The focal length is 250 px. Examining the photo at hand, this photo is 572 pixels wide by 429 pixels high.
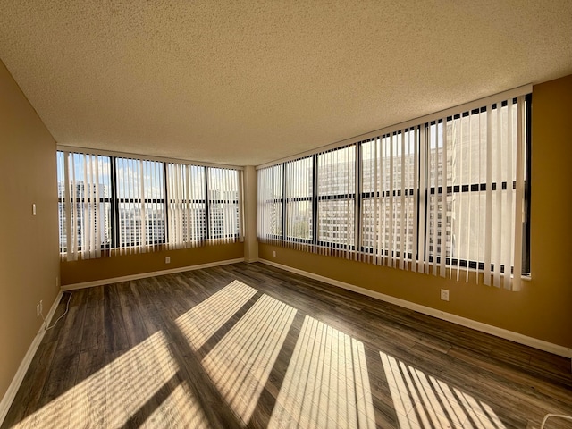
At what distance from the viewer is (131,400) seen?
1.79m

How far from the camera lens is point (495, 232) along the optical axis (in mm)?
2592

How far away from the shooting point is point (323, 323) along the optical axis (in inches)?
118

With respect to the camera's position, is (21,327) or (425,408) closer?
(425,408)

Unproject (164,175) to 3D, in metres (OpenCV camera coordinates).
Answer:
(-2.56, -0.82, 5.23)

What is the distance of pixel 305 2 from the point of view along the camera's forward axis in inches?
55.2

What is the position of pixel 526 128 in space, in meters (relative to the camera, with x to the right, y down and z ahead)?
(2.42, -0.87, 2.49)

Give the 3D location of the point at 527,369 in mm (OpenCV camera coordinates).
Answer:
(2053, 1317, 2102)

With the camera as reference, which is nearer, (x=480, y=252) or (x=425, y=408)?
(x=425, y=408)

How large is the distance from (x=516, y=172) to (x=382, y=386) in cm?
240

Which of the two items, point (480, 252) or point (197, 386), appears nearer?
point (197, 386)

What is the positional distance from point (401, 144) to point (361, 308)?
2311 mm

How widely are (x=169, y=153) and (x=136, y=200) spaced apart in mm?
1151

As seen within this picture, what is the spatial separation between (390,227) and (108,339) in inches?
144

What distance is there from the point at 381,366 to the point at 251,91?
279 cm

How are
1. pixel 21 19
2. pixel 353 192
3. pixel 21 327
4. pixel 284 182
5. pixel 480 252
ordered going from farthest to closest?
1. pixel 284 182
2. pixel 353 192
3. pixel 480 252
4. pixel 21 327
5. pixel 21 19

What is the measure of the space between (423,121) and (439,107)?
0.90 ft

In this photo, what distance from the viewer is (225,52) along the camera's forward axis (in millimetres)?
1828

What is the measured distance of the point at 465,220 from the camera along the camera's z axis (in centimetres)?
279

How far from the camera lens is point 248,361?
2.25 metres

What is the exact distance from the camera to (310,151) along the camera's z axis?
4.83 metres

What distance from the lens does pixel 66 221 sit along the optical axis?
13.8ft

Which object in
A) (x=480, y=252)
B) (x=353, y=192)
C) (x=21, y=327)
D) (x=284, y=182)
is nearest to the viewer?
(x=21, y=327)
